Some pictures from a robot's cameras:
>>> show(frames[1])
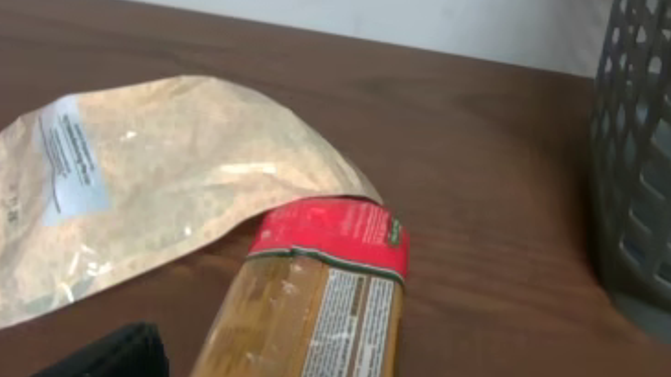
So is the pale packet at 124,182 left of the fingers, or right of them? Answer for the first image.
Left
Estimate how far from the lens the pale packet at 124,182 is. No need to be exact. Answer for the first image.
~32 cm
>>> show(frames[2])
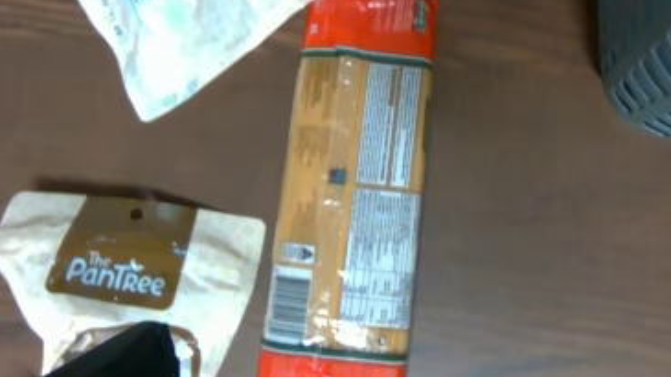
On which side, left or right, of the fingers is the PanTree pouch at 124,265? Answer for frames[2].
Left
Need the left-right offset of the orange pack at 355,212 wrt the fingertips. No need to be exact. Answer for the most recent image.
3 cm to the left
